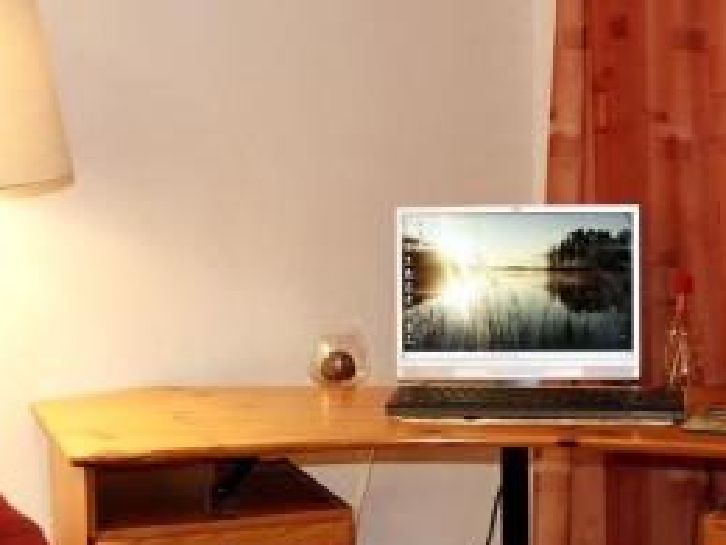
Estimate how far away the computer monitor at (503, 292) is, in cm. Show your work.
Endpoints: (396, 292), (642, 292)
True span ≈ 40.4 cm
Span in pixels = 642 − 396 = 246 px
Focal length ≈ 1830 px
Distance = focal length × true span ÷ span in pixels = 1830 × 40.4 ÷ 246 = 300.5 cm
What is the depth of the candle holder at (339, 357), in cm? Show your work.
Endpoints: (340, 329), (340, 385)
True span ≈ 9.5 cm
Span in pixels = 385 − 329 = 56 px
Distance = focal length × true span ÷ span in pixels = 1830 × 9.5 ÷ 56 = 310.4 cm
